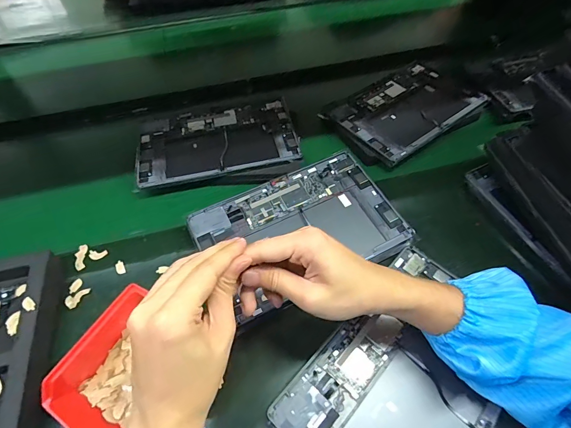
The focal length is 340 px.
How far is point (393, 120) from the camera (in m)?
0.618
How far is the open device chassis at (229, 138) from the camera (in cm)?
57.9
